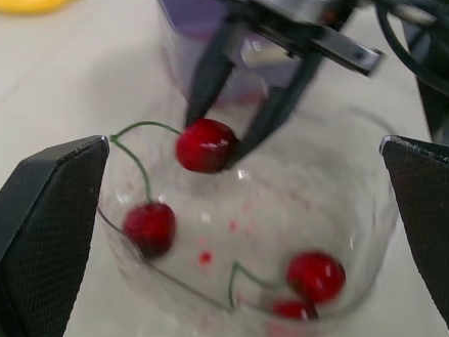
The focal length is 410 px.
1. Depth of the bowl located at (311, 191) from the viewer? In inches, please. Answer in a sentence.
Along the camera's viewing axis, the bowl located at (311, 191) is 12.0 inches out.
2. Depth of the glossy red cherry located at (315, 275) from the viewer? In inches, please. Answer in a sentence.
Along the camera's viewing axis, the glossy red cherry located at (315, 275) is 9.0 inches out.
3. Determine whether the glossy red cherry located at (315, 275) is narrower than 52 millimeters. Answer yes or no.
yes
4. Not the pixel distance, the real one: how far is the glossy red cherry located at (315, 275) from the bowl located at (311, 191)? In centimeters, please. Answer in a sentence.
The segment joining the glossy red cherry located at (315, 275) and the bowl located at (311, 191) has a length of 8.5 centimeters.
